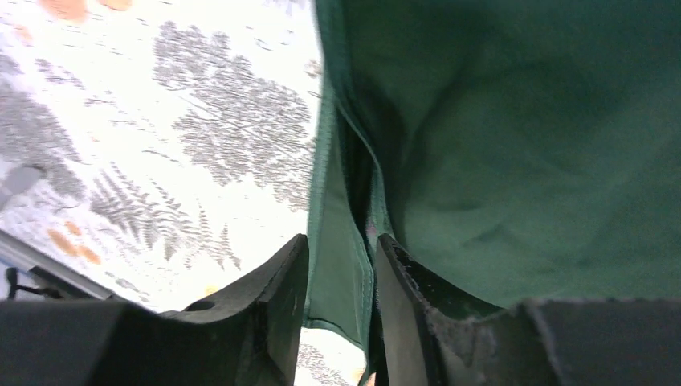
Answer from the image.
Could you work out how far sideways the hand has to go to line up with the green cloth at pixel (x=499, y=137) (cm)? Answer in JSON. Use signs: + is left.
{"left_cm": -5.9}
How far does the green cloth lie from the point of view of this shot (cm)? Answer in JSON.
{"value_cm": 12.9}
